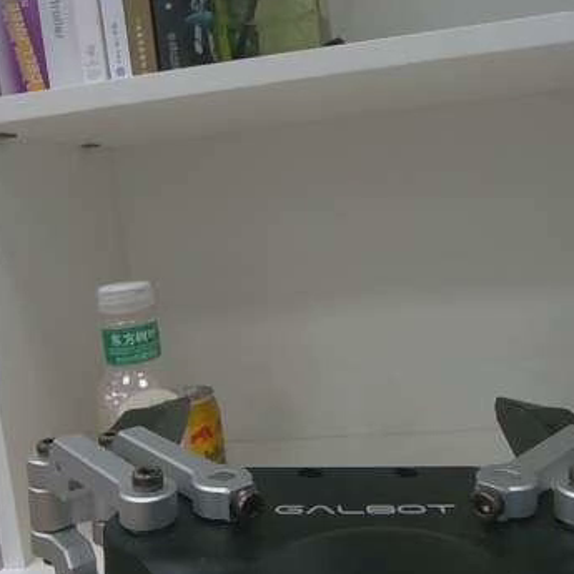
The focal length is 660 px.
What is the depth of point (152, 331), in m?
0.48
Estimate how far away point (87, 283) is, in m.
0.62
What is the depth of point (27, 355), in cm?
51.8
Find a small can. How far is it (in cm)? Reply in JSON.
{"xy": [210, 441], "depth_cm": 56.2}
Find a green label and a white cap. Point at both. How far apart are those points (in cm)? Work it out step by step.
Green label: pixel (132, 343), depth: about 47.4 cm
White cap: pixel (120, 296), depth: about 47.5 cm
Gap across the image: about 3.5 cm
Depth gap = 47.5 - 47.4 = 0.1 cm
Total distance = sqrt(gap across the image^2 + depth gap^2) = sqrt(3.5^2 + 0.1^2) = 3.5 cm
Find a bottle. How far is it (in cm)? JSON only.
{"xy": [268, 10], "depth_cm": 52.8}
